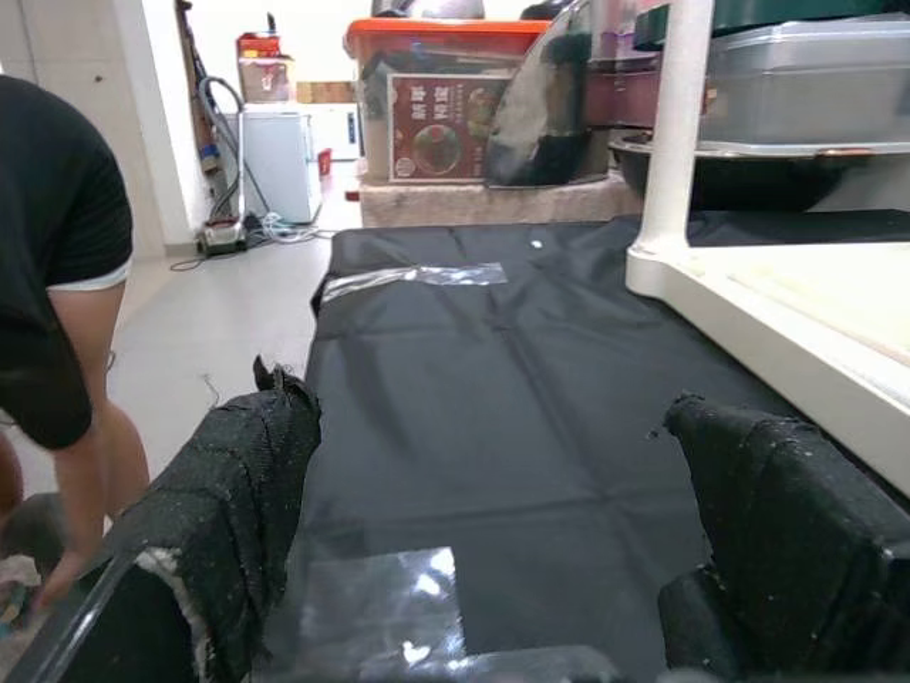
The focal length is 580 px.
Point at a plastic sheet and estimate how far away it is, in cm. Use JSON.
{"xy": [485, 273], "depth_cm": 55.7}
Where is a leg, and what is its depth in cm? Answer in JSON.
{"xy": [87, 313], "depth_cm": 90.8}
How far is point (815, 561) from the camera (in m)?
0.068
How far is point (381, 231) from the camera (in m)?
0.736
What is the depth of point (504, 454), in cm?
28.7
